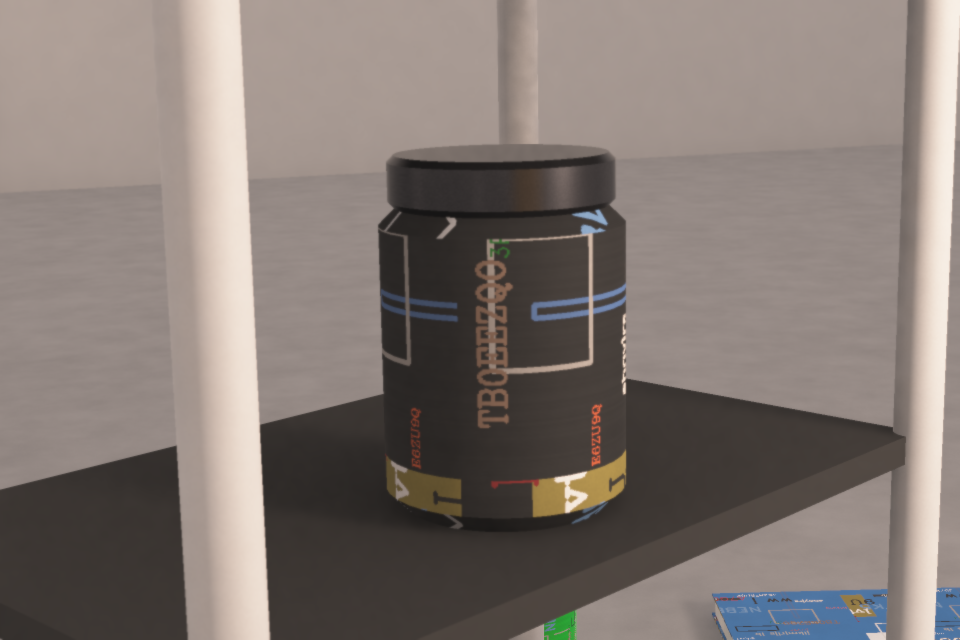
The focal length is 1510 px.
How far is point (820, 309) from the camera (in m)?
1.706
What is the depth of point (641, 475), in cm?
46.9
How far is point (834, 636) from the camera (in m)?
0.767
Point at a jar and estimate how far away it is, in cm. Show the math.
Position in the image: (503, 335)
Endpoints: (382, 337), (625, 337)
Size in pixels = 625 - 382 = 243 px
Actual size ≈ 6.8 cm
Distance = focal length * actual size / size in pixels = 1510 * 6.8 / 243 = 42.3 cm
